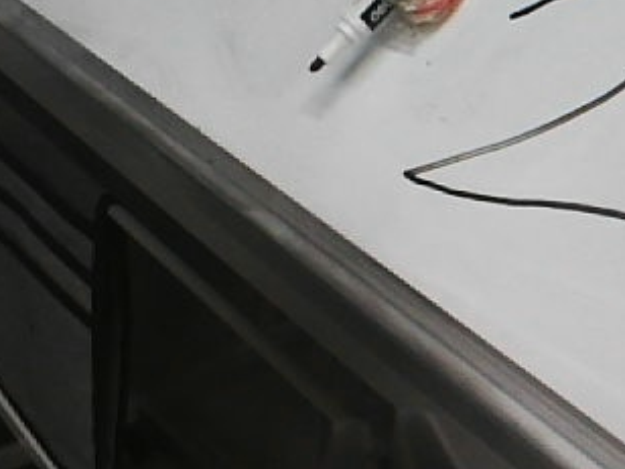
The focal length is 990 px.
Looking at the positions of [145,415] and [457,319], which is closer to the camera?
[457,319]

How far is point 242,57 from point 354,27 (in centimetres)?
8.2

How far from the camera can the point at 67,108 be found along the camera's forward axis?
1.946 feet

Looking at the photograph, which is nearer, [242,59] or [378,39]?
[378,39]

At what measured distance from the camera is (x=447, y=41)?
0.428 m

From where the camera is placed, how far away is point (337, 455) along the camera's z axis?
0.101 metres

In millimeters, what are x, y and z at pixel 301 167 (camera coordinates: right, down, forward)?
(-5, -30, 448)

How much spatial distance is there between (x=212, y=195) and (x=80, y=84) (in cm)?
13.8

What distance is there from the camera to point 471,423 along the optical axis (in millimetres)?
359

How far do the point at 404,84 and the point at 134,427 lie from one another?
41.4 cm

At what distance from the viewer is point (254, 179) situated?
46.0 centimetres

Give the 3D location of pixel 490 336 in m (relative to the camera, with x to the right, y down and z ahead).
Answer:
(0.065, 0.037, 0.362)

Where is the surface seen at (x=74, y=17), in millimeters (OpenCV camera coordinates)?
(-138, -126, 590)

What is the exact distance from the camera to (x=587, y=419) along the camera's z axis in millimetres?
329

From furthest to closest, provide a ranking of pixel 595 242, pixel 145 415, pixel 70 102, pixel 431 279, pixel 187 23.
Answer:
1. pixel 145 415
2. pixel 70 102
3. pixel 187 23
4. pixel 431 279
5. pixel 595 242

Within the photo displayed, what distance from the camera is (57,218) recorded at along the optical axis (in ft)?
2.385

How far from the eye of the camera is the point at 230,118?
486 millimetres

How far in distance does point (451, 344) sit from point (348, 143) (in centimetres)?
11.4

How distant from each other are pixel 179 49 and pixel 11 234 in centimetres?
34.4

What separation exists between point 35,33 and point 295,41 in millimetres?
198

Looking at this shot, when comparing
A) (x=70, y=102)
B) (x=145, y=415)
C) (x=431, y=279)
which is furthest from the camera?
(x=145, y=415)

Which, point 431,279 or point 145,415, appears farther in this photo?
point 145,415

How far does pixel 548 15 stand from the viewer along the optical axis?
15.87 inches
